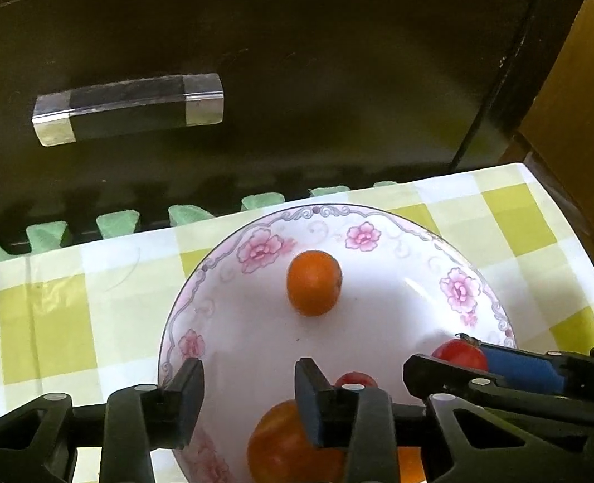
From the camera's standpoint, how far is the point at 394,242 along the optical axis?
233mm

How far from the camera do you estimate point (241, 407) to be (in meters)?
0.182

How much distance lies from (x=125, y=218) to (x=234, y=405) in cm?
13.1

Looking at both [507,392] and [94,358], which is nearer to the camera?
[507,392]

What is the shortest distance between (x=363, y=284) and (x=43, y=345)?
0.179m

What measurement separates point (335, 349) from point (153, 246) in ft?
0.386

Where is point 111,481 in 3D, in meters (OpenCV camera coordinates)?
(-0.031, 0.041, 0.057)

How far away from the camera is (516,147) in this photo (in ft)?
2.578

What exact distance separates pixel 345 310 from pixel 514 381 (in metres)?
0.098

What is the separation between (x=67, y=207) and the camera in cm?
22.3

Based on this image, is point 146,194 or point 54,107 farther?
point 146,194

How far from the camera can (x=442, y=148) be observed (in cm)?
28.5

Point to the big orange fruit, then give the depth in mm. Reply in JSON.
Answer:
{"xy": [287, 446], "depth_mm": 143}

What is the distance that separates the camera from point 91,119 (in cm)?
16.7

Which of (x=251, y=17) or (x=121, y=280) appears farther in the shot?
(x=121, y=280)

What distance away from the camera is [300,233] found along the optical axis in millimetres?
225

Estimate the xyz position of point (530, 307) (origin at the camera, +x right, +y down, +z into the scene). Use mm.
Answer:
(164, 42, 256)

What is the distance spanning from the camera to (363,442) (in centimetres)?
7.6
